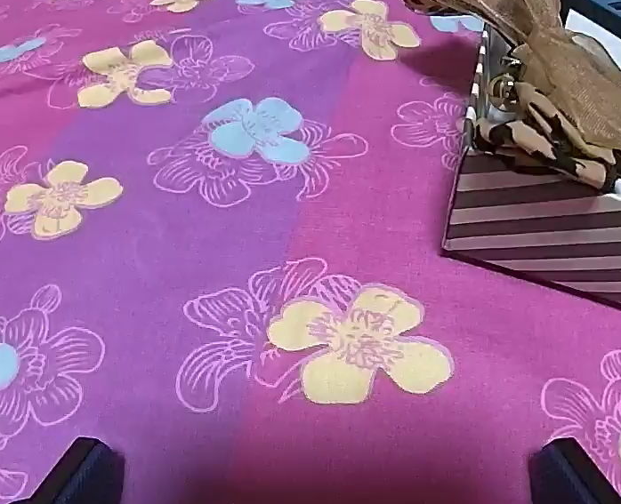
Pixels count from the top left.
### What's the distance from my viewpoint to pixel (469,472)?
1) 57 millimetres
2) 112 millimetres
2) 112 millimetres

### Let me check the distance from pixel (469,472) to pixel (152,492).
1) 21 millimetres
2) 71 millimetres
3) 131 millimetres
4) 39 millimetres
2) 71 millimetres

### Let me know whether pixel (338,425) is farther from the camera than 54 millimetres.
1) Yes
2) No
1) Yes

